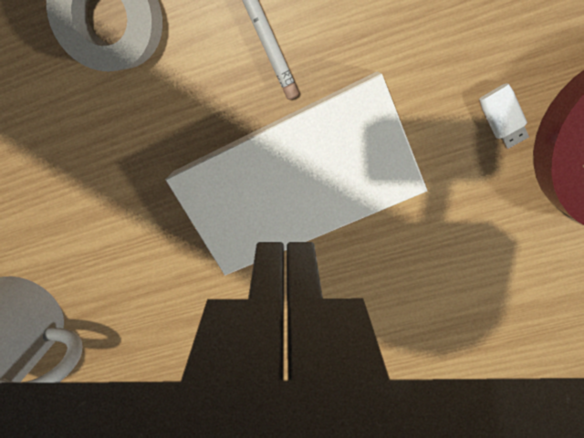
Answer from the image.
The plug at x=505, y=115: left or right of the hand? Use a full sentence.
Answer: Relative to my fingers, the plug at x=505, y=115 is on my right.
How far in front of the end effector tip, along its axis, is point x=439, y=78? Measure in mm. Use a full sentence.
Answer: Looking down the gripper's axis, the fingertips are behind point x=439, y=78 by 124mm.
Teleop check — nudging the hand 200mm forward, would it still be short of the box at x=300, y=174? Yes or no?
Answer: no
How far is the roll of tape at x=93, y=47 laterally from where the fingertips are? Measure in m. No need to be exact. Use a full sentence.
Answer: Lining my fingers up with the roll of tape at x=93, y=47 takes a sideways move of 0.11m left.
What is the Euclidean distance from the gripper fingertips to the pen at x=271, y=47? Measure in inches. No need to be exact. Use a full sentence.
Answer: The distance from the fingertips to the pen at x=271, y=47 is 6in.
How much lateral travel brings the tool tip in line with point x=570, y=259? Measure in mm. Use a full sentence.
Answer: The horizontal offset in the image from the tool tip to point x=570, y=259 is 205mm right.
